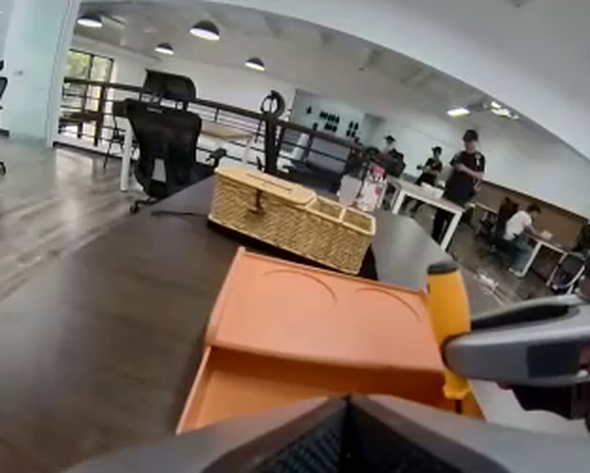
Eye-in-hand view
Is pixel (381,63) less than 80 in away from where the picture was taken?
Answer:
No.
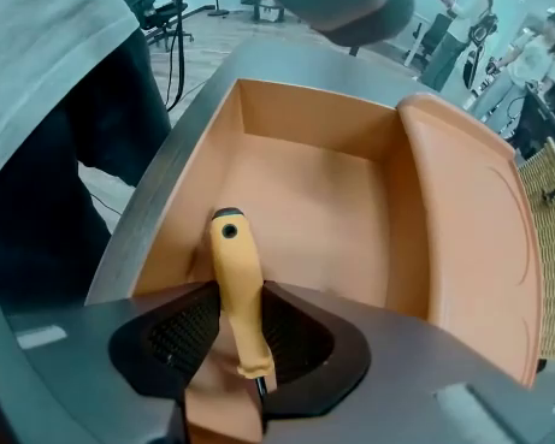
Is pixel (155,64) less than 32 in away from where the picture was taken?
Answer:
No.
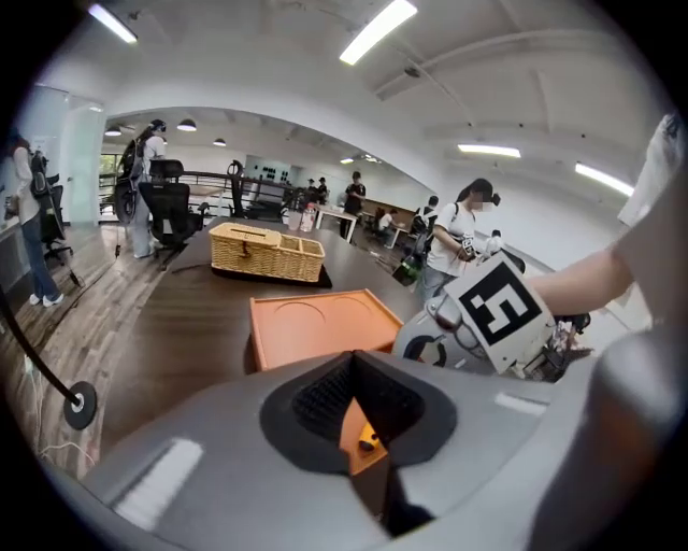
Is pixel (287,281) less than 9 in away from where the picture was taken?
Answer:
No.
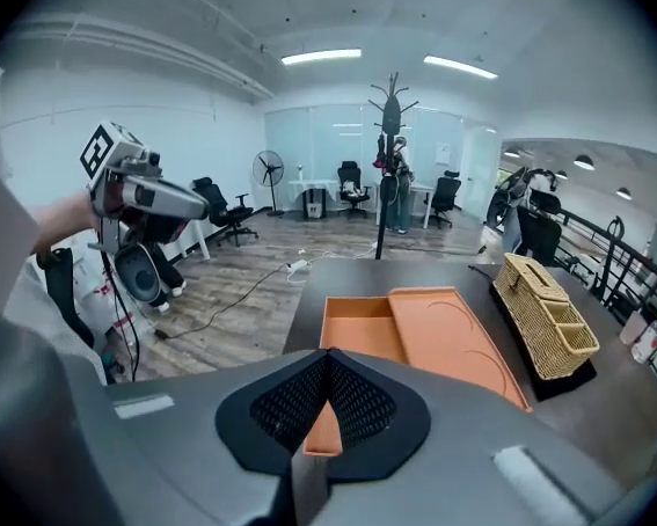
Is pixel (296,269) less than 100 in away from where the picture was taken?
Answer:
Yes.
